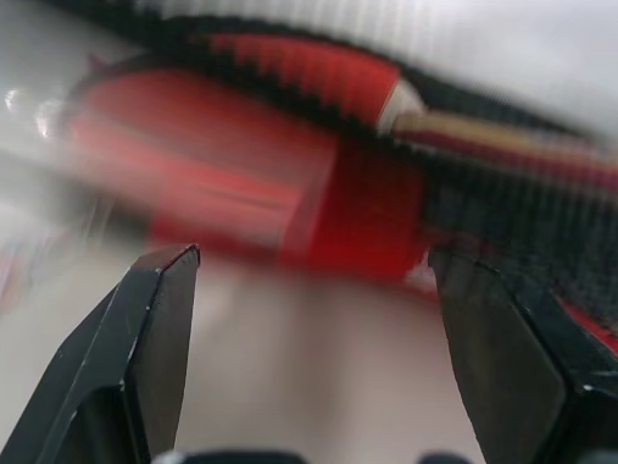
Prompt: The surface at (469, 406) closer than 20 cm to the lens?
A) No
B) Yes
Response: B

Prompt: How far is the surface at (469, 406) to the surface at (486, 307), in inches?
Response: 0.8 in.

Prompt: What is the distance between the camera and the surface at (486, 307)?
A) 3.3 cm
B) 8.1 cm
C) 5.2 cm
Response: B

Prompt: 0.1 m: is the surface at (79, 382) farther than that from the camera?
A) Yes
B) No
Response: B

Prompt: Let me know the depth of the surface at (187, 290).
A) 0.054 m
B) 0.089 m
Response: B

